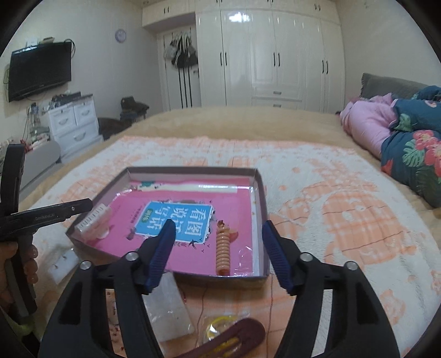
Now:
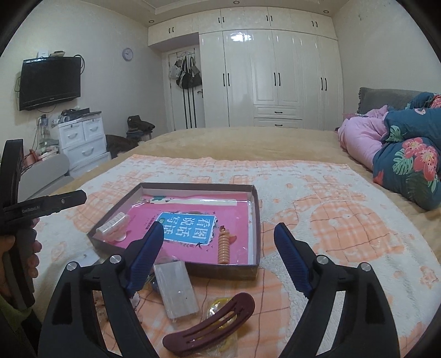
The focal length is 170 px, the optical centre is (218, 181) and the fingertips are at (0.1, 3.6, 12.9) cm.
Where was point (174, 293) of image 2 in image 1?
[163, 312]
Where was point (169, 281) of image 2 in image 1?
[156, 299]
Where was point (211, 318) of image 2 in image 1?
[211, 342]
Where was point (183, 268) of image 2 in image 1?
[172, 283]
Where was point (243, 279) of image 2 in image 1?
[247, 289]
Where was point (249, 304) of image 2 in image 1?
[257, 333]
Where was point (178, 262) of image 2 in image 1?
[166, 275]
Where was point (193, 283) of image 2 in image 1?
[185, 295]
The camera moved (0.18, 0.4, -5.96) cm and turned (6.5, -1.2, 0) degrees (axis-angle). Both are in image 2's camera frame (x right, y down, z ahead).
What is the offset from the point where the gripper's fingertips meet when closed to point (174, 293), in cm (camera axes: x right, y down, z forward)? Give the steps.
Same point in image 1: (163, 312)
Lens distortion: too large to triangulate
Depth by eye ≈ 16.0 cm
Right of the camera ≈ -5.1 cm
Down from the camera ≈ 13.0 cm
From the fingertips = (right, down, depth) - fingertips = (-5.1, 13.0, 16.0) - (0.1, 3.6, 12.9) = (-5.2, 9.4, 3.1) cm
Is that point where the fingertips would close? no
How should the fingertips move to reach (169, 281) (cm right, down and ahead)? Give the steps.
Same point in image 1: (156, 299)
Lens distortion: too large to triangulate
Depth by eye ≈ 16.6 cm
Right of the camera ≈ -5.7 cm
Down from the camera ≈ 11.7 cm
From the fingertips = (right, down, depth) - fingertips = (-5.7, 11.7, 16.6) - (0.1, 3.6, 12.9) = (-5.8, 8.1, 3.7) cm
Is that point where the fingertips would close? no
